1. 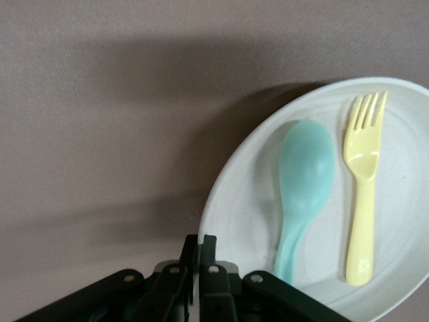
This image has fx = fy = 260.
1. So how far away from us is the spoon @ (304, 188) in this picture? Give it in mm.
about 160mm
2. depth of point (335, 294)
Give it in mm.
about 219mm
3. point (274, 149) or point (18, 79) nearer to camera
point (18, 79)
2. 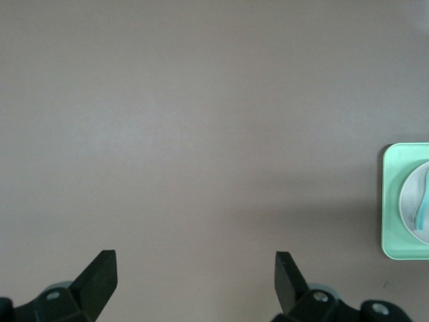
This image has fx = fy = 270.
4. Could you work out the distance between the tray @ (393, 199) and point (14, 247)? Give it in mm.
about 886mm
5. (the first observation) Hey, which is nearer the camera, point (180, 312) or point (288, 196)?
point (180, 312)
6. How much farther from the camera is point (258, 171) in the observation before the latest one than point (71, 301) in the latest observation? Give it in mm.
68mm
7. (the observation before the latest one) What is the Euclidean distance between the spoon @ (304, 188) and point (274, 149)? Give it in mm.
about 30mm
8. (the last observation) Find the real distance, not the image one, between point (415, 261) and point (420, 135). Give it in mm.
about 289mm
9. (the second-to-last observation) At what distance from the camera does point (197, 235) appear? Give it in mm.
about 155mm
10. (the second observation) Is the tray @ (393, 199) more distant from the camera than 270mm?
yes
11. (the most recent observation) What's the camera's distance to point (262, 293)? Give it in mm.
about 621mm
